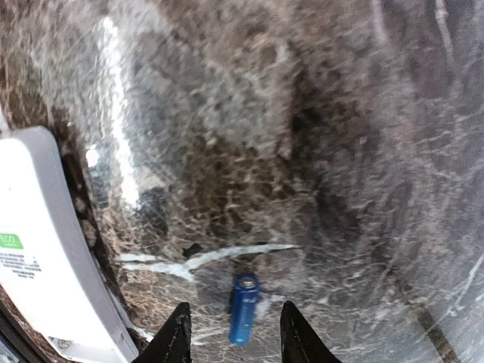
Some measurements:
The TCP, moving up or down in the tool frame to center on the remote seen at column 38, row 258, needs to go 3.1 cm up.
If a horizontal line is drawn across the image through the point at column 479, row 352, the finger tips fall above it.
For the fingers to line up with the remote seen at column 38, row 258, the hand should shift 7.2 cm left.
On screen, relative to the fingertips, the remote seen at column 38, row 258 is higher.
